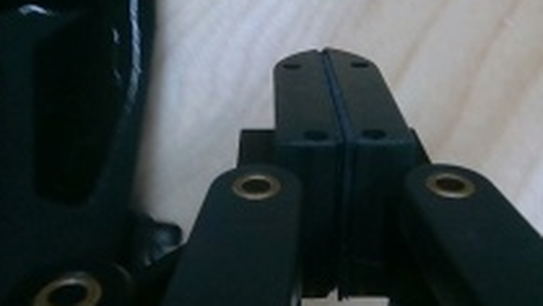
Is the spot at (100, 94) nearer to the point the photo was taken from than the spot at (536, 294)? no
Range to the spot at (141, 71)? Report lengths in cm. 13.3
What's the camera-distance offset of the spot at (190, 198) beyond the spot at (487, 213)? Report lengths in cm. 6.1
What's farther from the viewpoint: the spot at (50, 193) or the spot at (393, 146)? spot at (50, 193)
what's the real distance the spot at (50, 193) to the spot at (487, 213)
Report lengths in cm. 8.9
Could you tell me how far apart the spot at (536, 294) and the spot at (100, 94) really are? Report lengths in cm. 10.1
